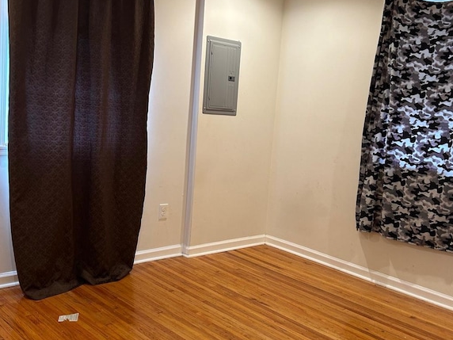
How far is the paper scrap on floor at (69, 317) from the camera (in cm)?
302.3
